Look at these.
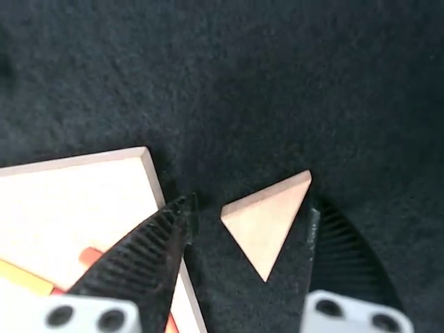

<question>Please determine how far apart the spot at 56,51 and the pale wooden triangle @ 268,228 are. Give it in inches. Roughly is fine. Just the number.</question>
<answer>4</answer>
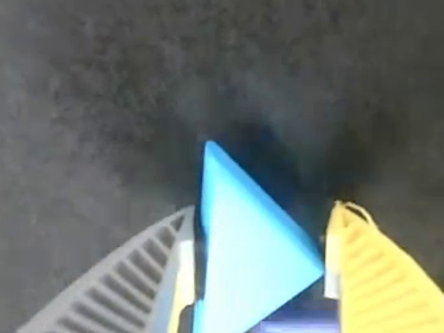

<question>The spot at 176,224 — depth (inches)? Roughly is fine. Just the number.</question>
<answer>5</answer>
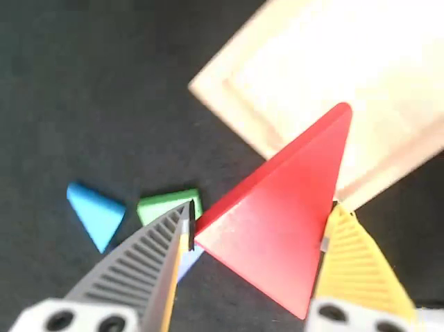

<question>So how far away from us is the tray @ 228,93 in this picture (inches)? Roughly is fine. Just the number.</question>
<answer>6</answer>
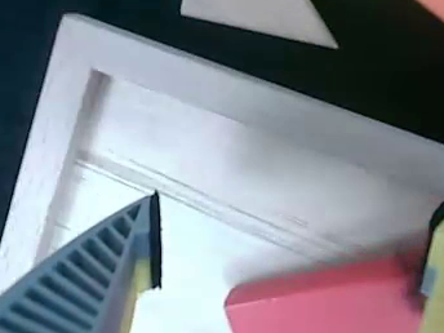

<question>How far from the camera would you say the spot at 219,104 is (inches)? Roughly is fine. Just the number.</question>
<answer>5</answer>
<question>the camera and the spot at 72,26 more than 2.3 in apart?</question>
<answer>yes</answer>
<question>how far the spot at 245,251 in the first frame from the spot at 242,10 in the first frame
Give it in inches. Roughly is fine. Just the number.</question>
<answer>3</answer>
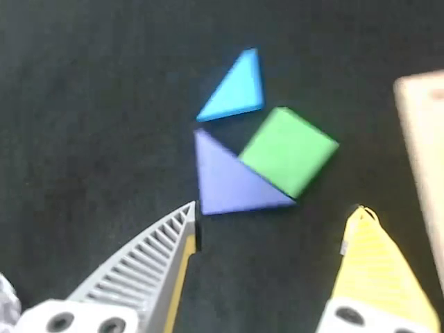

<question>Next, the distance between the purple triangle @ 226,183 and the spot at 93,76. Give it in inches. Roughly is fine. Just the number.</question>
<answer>5</answer>
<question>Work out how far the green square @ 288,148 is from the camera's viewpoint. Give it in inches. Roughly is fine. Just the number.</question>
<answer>6</answer>
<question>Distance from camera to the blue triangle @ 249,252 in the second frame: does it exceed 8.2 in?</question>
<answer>no</answer>
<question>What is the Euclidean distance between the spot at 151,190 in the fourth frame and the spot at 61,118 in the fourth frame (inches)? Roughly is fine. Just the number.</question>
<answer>1</answer>
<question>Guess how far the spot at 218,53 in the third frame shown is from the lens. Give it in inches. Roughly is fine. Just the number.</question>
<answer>6</answer>
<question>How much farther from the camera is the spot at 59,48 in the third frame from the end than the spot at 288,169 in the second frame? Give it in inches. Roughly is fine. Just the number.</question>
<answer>1</answer>
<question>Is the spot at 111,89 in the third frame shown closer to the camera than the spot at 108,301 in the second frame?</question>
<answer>no</answer>
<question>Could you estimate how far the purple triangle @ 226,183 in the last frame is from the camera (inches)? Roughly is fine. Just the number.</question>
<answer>6</answer>
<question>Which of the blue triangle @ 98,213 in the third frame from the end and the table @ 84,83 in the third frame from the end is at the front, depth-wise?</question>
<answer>table</answer>
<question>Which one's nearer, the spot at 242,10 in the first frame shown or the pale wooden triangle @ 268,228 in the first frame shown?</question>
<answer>spot at 242,10 in the first frame shown</answer>
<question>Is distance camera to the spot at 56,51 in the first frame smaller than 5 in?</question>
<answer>yes</answer>
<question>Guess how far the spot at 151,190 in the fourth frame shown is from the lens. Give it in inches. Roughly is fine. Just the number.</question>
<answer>5</answer>
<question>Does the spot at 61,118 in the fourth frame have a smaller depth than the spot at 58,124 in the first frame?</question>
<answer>no</answer>
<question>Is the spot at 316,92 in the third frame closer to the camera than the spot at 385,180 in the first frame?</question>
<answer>no</answer>
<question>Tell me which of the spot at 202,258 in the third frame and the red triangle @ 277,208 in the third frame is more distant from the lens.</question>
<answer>spot at 202,258 in the third frame</answer>
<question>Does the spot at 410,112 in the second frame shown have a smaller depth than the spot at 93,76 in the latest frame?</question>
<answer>yes</answer>
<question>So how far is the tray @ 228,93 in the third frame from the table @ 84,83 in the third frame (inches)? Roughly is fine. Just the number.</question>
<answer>3</answer>
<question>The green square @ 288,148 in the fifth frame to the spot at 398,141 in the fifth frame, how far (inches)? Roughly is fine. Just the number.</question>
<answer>2</answer>
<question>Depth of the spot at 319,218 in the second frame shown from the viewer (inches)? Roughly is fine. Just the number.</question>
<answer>5</answer>
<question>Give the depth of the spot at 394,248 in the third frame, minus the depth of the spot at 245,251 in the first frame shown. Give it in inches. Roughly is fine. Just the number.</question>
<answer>3</answer>
